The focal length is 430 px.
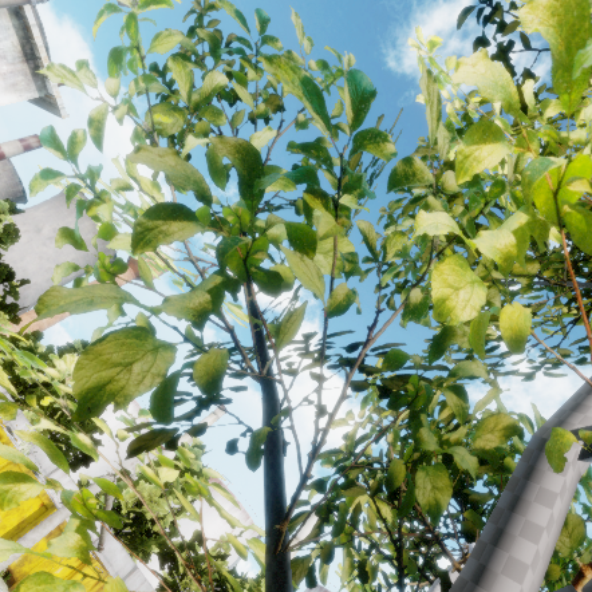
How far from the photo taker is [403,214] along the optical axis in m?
3.98

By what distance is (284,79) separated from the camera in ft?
4.13

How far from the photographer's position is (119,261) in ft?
6.28

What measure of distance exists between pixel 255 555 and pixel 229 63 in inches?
116

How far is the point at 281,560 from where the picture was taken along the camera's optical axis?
1.34 meters

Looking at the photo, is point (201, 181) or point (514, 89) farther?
point (201, 181)

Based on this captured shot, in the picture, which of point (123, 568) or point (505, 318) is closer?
point (505, 318)

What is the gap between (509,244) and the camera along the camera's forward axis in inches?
40.5

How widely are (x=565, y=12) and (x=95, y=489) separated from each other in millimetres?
18311

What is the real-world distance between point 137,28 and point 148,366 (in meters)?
1.26

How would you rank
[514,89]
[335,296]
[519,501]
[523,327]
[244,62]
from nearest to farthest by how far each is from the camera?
[514,89]
[523,327]
[335,296]
[519,501]
[244,62]

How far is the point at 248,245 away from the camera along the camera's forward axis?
1.24m

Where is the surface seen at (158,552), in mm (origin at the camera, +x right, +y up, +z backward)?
(-8862, -16505, -26600)

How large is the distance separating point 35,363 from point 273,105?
2.09 meters

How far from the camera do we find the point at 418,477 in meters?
1.59

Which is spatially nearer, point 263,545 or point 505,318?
point 505,318

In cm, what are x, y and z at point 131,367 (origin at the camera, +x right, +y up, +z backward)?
(-44, -19, -112)

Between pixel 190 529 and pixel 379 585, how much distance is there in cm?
5694

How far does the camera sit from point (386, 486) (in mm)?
1527

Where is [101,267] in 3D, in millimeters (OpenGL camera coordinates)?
(-907, 130, -1967)

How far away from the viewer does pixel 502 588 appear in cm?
130

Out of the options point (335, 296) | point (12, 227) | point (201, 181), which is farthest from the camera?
point (12, 227)

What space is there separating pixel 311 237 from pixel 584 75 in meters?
0.75
